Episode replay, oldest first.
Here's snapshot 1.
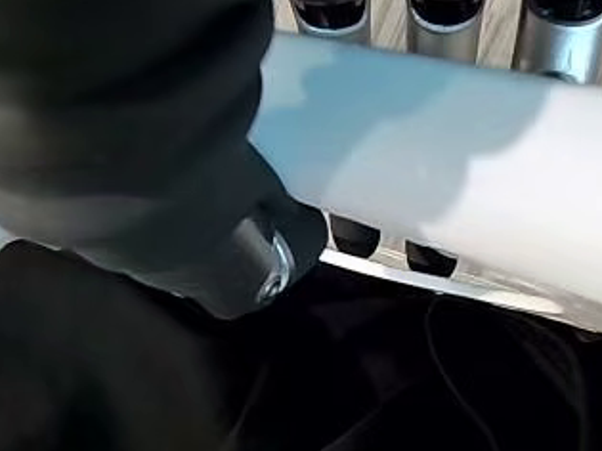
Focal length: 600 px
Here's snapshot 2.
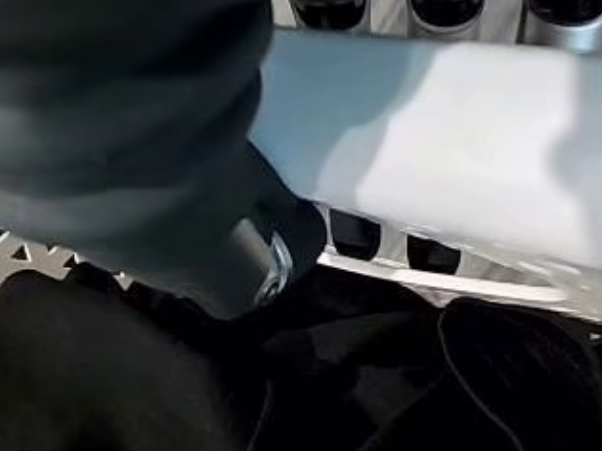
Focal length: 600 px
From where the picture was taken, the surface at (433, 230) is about 90 millimeters away.
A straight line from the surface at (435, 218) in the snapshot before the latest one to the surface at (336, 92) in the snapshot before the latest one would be 23 millimeters long.
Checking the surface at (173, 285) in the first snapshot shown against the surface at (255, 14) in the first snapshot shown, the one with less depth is the surface at (255, 14) in the first snapshot shown.
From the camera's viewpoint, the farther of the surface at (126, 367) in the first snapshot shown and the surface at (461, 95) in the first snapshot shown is the surface at (126, 367) in the first snapshot shown.
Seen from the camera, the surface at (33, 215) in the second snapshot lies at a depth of 70 millimeters.
